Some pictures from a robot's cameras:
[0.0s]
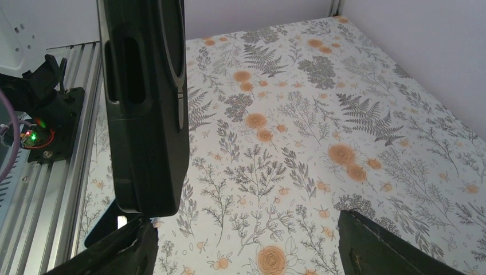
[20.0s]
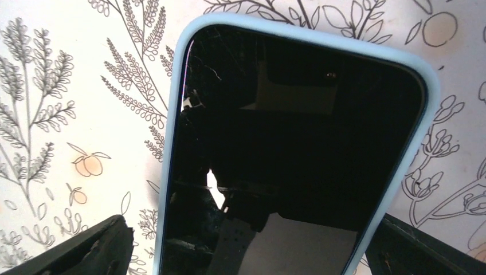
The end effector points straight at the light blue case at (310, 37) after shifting 17 millimetres to the right and 68 millimetres up.
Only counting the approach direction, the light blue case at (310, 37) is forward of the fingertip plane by 7 millimetres.
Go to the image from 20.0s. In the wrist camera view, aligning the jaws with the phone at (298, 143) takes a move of 16 millimetres to the right and 35 millimetres up.
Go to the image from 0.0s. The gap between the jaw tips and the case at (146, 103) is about 59 millimetres.
